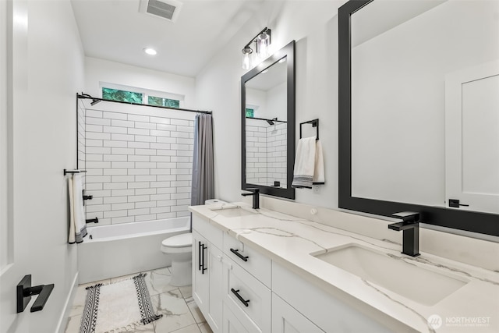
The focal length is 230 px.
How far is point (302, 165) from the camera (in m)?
1.526
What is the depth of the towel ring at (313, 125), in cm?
153.1
